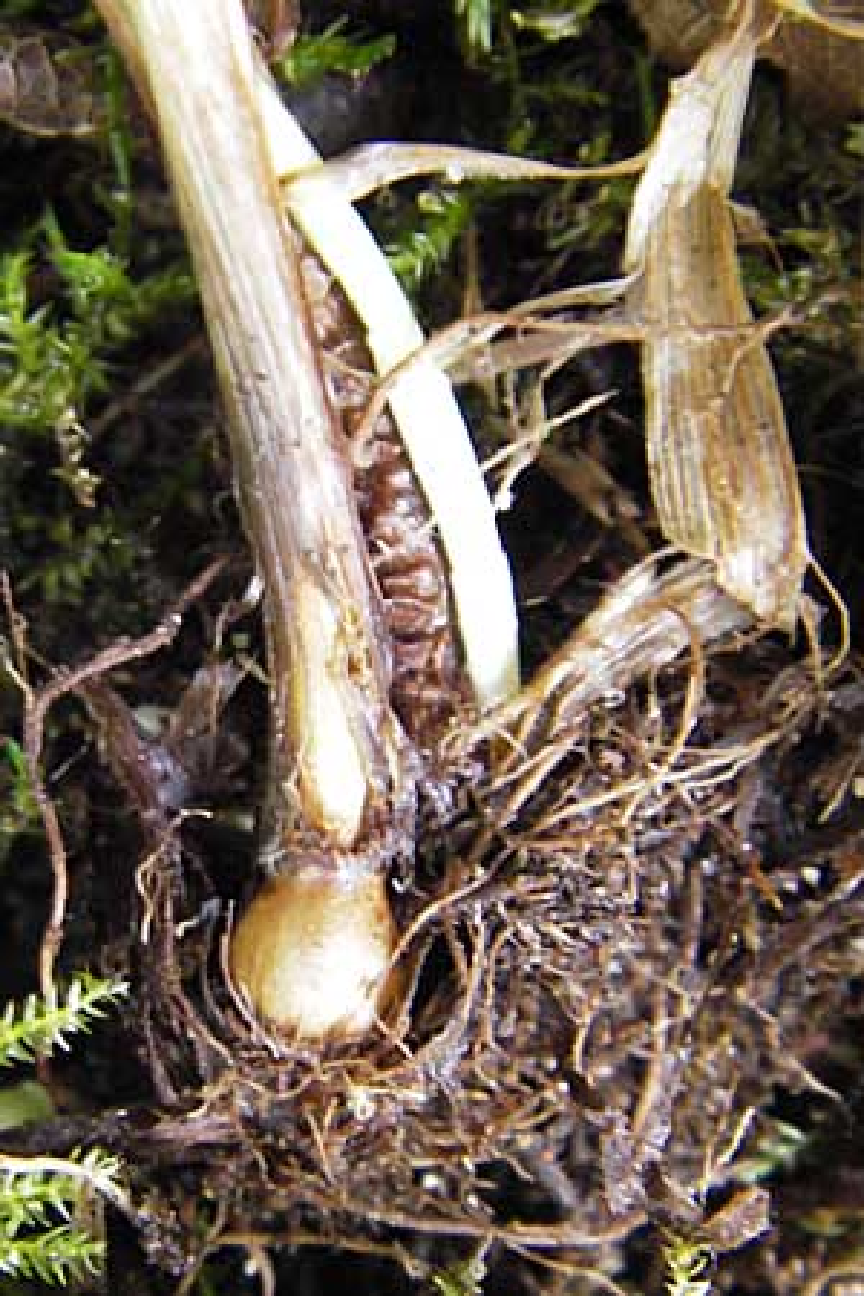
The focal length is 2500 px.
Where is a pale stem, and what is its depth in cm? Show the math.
Pixel: (410, 407)
Opposite edges: (260, 67), (514, 689)
Size in the image = √((514 − 260)² + (689 − 67)²) = 672 px
True size ≈ 2.9 cm
Distance = focal length × true size / size in the image = 2500 × 2.9 / 672 = 10.8 cm
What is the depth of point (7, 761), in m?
0.12
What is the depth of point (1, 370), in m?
0.12
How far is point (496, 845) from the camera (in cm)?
11.1
